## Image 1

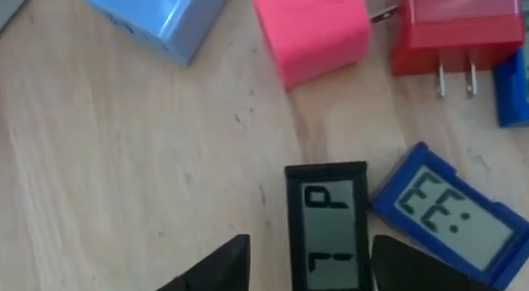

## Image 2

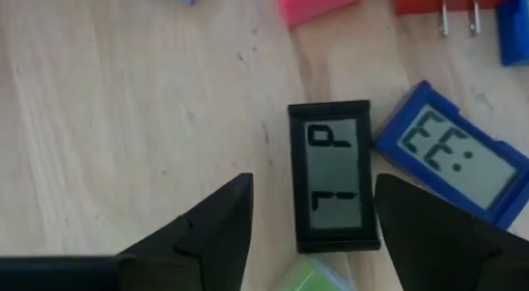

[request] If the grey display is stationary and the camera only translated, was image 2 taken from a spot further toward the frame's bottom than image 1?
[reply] Yes
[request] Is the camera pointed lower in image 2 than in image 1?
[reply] Yes
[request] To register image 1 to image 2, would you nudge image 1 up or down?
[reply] Up
